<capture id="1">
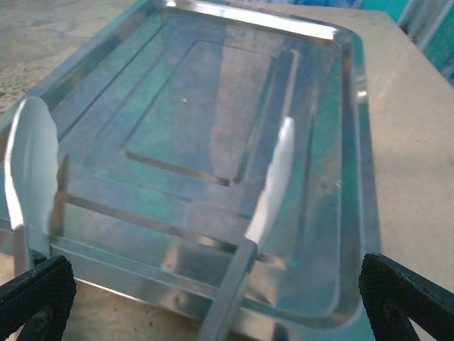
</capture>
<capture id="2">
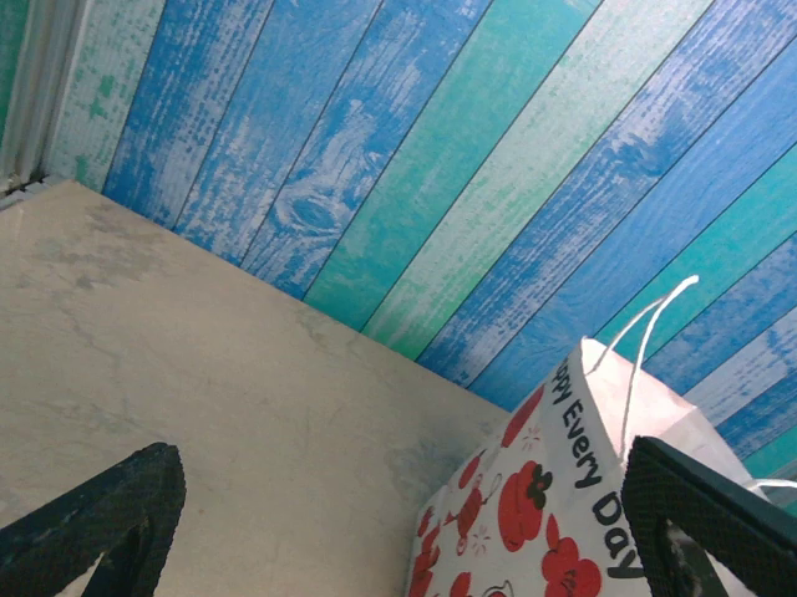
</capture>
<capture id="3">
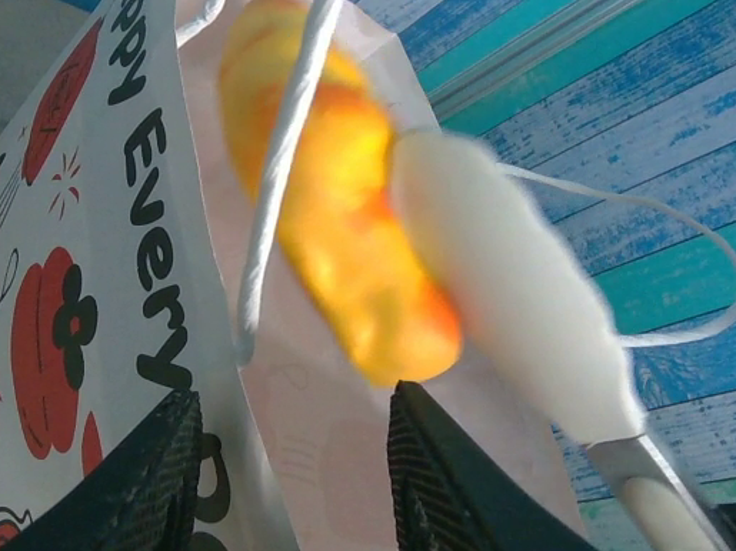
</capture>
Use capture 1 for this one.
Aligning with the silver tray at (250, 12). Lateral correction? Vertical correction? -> Right: 40 mm and up: 76 mm
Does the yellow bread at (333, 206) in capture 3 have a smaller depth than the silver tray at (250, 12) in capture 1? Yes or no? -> Yes
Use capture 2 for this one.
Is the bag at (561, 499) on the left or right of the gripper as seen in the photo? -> Right
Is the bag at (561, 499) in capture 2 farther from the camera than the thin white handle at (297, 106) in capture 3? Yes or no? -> Yes
